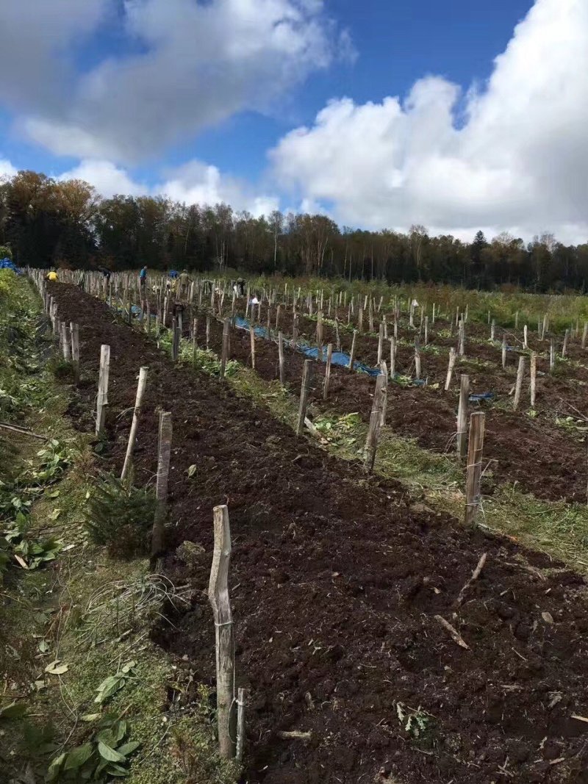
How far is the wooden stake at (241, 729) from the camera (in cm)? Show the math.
Edges: (241, 687), (239, 762)
Real size ≈ 33.6 cm
Apparent size = √((241 − 239)² + (762 − 687)²) = 75 px
Focal length ≈ 530 px
Depth = focal length × real size / apparent size = 530 × 33.6 / 75 = 237.4 cm
